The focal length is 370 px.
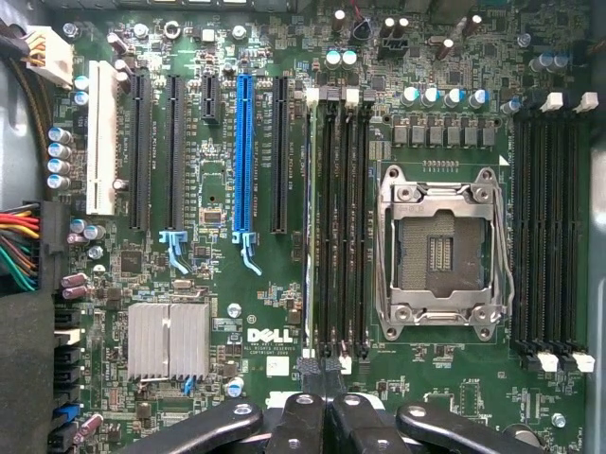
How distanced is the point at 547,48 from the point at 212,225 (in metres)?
0.229

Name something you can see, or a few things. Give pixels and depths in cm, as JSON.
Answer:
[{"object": "ram", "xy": [310, 235], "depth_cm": 21.7}]

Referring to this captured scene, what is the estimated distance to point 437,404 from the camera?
222 millimetres

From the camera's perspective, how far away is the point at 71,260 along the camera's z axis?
0.717 ft

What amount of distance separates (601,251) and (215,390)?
24.1cm

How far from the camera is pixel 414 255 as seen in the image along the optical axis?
21.9cm

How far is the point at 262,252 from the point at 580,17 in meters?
0.239

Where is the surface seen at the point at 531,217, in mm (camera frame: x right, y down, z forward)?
(137, -9, 220)

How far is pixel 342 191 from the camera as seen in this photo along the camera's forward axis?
8.62 inches

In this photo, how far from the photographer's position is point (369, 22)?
22.2cm

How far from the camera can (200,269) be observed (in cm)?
22.0

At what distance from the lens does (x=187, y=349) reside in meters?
0.212

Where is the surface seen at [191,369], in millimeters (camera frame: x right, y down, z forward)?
(-63, 79, 212)

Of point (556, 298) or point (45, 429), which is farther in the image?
point (556, 298)

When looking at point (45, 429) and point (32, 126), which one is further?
point (32, 126)

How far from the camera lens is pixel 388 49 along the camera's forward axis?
21.2 cm

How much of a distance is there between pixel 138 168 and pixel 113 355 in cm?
11.1
